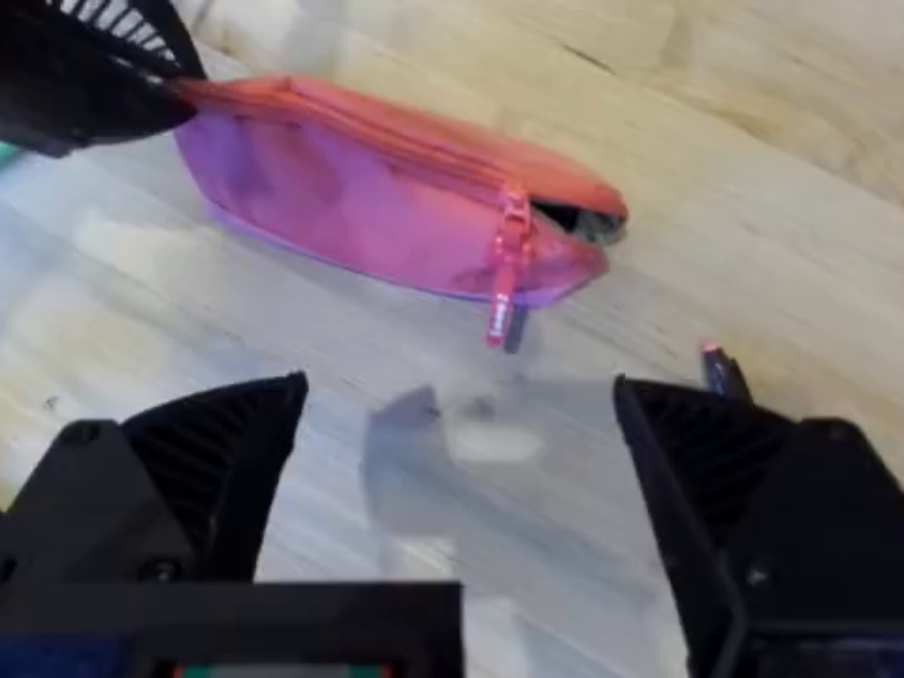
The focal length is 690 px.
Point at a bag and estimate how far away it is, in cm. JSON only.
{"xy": [437, 206], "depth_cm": 30.7}
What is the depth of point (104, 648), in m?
0.098
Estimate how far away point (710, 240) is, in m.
0.365
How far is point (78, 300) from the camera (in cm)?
39.2
